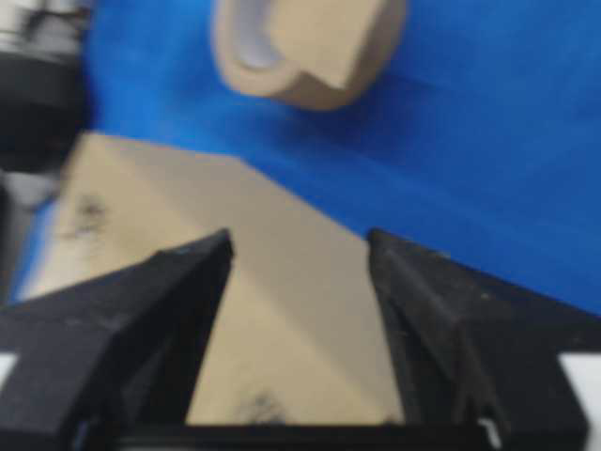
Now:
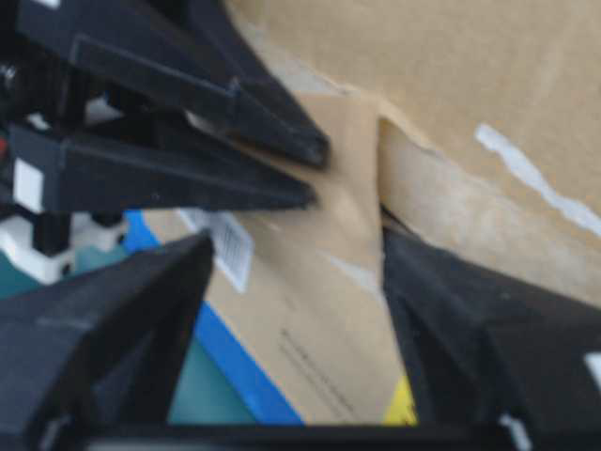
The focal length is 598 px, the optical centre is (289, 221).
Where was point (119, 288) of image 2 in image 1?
on the gripper
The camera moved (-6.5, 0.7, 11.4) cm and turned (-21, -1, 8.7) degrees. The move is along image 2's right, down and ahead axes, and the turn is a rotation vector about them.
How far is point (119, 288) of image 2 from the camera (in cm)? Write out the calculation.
Same point in image 1: it moves with the camera, so can't triangulate
Estimated depth ≈ 9.1 cm
